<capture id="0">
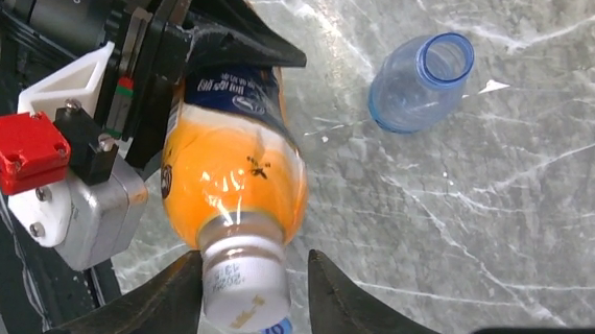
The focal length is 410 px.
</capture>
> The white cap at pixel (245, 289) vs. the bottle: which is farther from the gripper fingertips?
the bottle
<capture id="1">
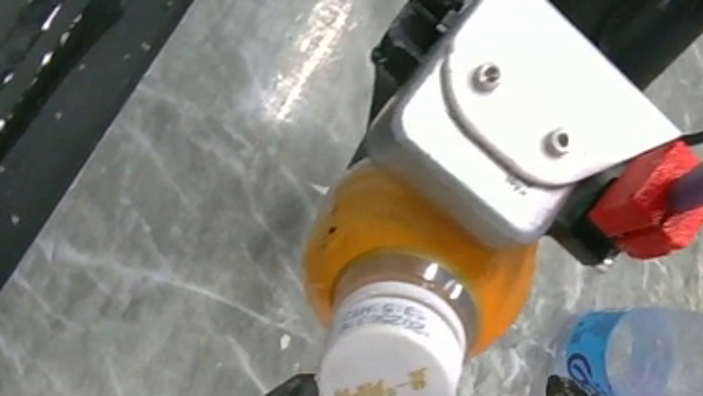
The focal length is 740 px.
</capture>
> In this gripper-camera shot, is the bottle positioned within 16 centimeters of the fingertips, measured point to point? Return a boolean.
false
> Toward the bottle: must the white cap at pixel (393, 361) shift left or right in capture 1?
right
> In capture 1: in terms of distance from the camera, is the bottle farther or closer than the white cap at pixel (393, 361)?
farther
